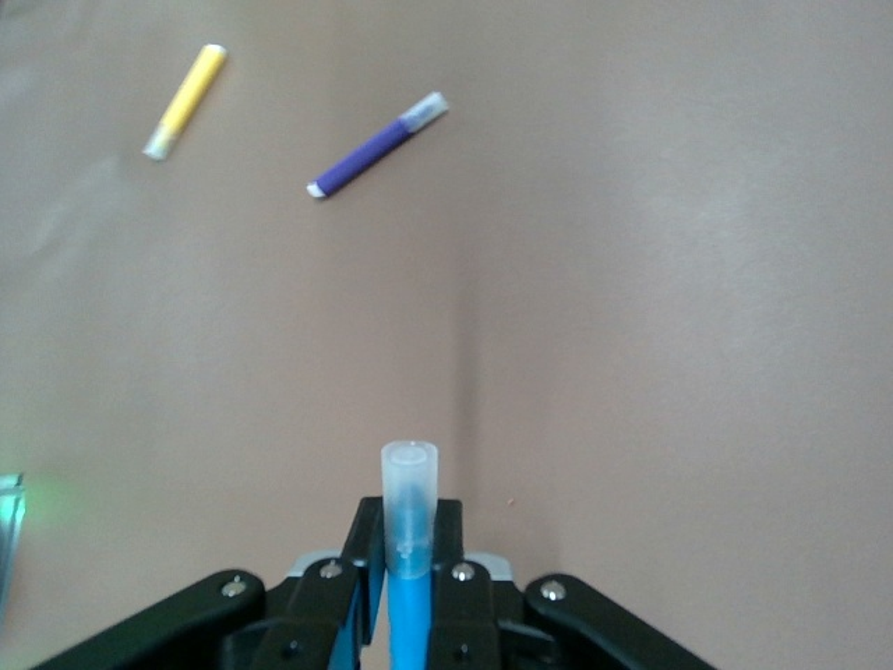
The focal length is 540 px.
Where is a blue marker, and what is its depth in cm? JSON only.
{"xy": [423, 112], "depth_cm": 43.0}
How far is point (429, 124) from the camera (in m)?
0.436
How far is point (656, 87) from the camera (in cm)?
37.0
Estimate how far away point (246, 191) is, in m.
0.499
